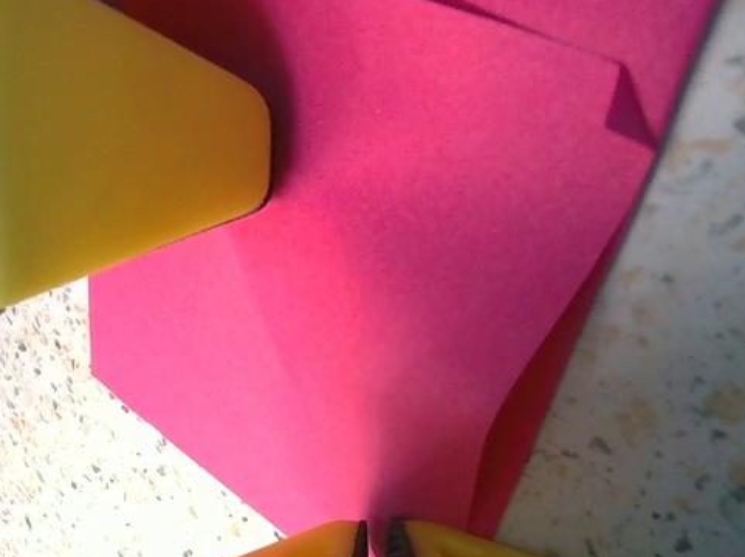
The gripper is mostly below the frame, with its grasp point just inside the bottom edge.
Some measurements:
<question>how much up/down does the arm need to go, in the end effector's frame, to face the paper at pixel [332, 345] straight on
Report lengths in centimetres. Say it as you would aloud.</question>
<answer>Three centimetres up</answer>
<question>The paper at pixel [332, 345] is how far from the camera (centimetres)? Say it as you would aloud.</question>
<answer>Nine centimetres</answer>
